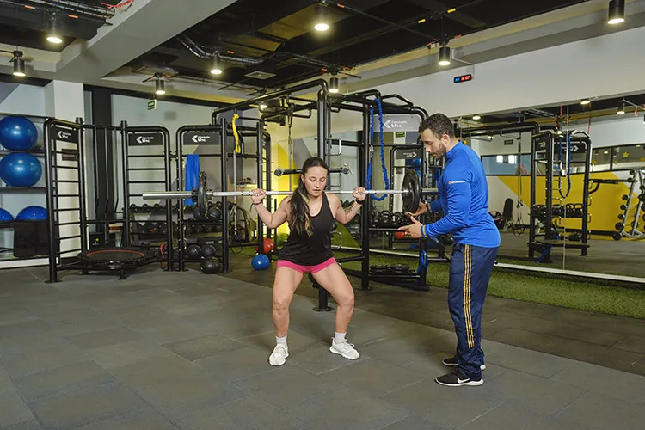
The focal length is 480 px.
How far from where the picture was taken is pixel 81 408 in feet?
6.98

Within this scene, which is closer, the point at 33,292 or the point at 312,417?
the point at 312,417

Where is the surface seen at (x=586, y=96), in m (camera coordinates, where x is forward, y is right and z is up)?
(4.81, 2.67, 1.19)

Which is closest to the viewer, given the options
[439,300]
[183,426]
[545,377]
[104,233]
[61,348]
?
[183,426]

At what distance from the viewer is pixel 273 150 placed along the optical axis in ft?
30.1

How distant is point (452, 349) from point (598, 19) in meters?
3.50

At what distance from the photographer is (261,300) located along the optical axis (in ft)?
14.2

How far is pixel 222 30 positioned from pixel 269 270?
2.85 metres

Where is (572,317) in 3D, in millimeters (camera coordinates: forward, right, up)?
(3635, 1908, -785)

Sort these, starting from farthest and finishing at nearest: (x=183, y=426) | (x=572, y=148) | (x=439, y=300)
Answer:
(x=572, y=148) > (x=439, y=300) > (x=183, y=426)

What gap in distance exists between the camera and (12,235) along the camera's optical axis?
6.76 metres

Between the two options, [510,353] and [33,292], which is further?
[33,292]

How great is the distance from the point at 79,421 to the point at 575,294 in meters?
4.17

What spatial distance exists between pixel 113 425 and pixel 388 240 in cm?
548

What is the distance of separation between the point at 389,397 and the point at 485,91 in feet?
14.7

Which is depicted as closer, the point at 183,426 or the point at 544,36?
the point at 183,426

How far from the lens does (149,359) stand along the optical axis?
2793 mm

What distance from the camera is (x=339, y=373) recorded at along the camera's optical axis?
2.54 metres

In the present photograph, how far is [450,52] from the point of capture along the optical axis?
5.26 metres

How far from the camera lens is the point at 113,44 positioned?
16.6 ft

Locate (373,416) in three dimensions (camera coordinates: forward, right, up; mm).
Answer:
(2037, 219, -863)

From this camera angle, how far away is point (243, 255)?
287 inches

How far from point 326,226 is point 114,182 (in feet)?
18.9
